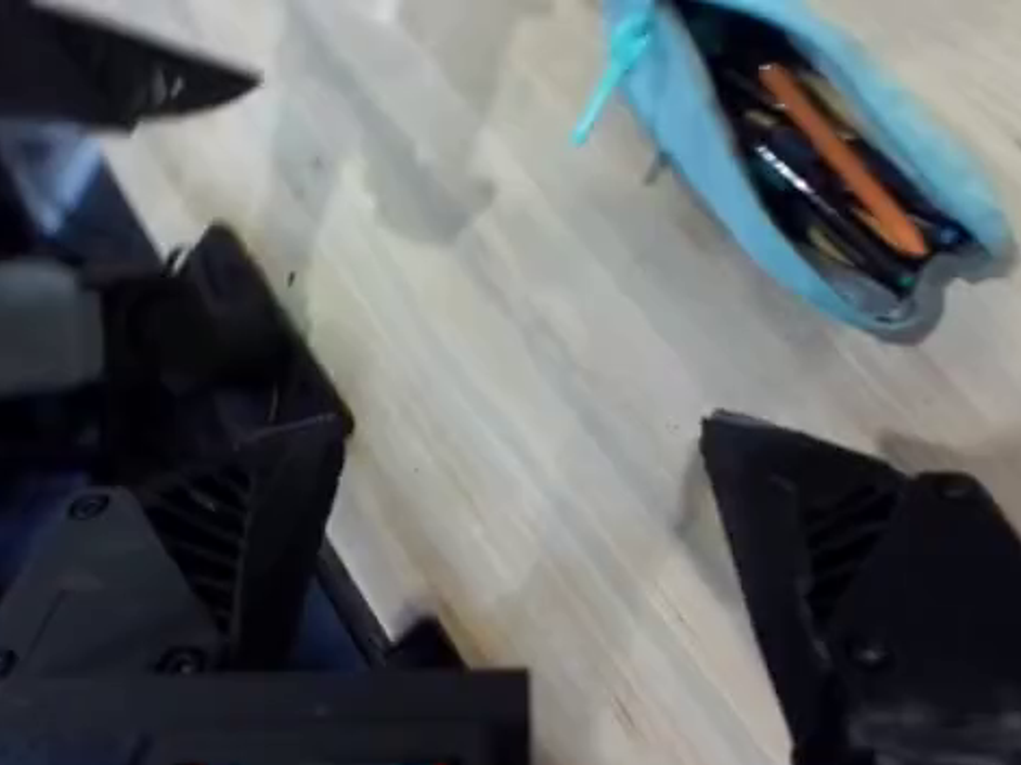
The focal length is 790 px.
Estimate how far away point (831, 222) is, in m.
0.36
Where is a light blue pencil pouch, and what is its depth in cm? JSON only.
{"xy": [660, 72], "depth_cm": 37.2}
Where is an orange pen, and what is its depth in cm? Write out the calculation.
Location: (894, 226)
Endpoints: (762, 65), (919, 256)
Apparent size = √((919 - 762)² + (256 - 65)²) = 247 px
True size ≈ 11.4 cm
Distance = focal length · true size / apparent size = 790 · 11.4 / 247 = 36.5 cm
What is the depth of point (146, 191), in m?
0.65
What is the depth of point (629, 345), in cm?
44.6
